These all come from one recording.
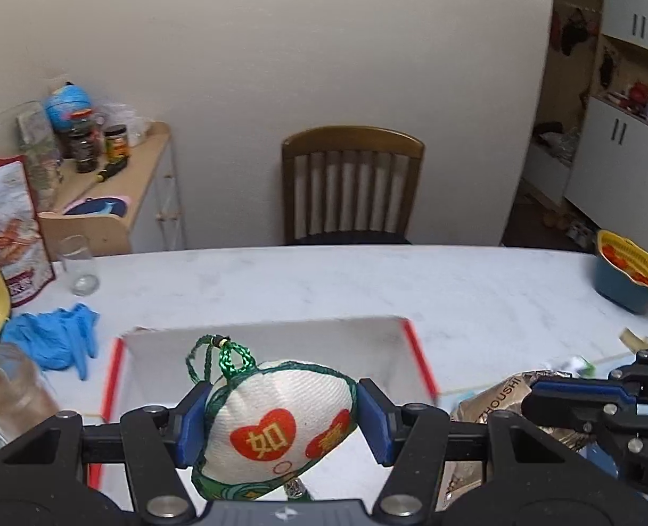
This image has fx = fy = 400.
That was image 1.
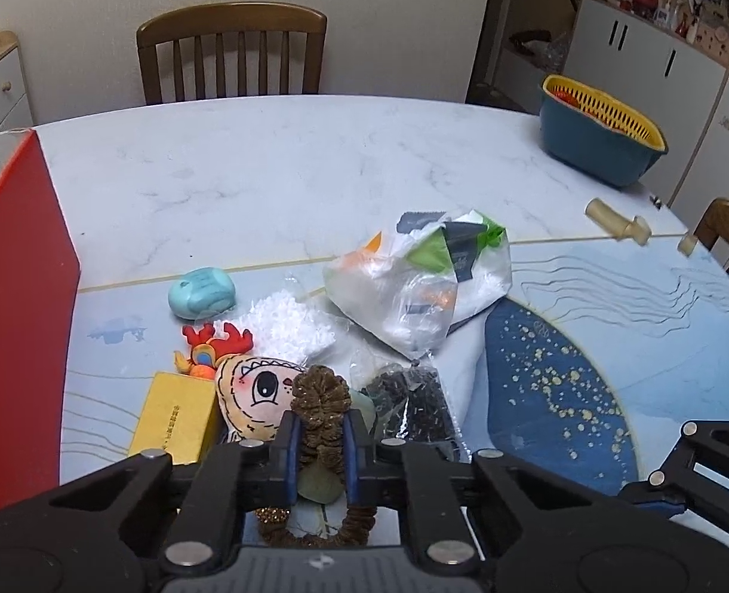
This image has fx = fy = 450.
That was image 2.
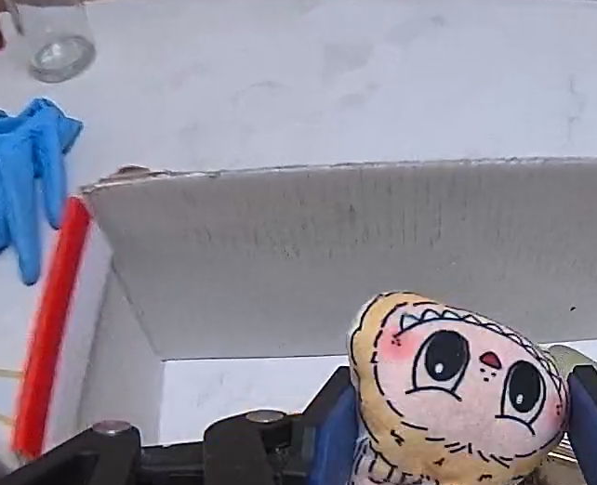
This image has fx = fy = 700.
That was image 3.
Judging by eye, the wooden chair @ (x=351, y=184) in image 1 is 1289 mm from the camera.
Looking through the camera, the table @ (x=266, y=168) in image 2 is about 375 mm away.
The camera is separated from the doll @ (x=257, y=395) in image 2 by 180 mm.
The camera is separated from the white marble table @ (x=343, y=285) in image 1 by 591 mm.
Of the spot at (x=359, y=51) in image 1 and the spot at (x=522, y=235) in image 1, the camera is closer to the spot at (x=359, y=51) in image 1.
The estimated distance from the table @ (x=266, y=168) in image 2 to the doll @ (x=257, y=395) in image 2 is 252 mm.
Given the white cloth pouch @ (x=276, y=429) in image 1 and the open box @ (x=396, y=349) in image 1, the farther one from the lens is the open box.
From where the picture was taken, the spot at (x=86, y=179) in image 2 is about 338 mm away.
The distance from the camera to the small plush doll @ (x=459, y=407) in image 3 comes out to 130 mm.
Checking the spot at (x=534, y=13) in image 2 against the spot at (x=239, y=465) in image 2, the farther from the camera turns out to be the spot at (x=534, y=13) in image 2.
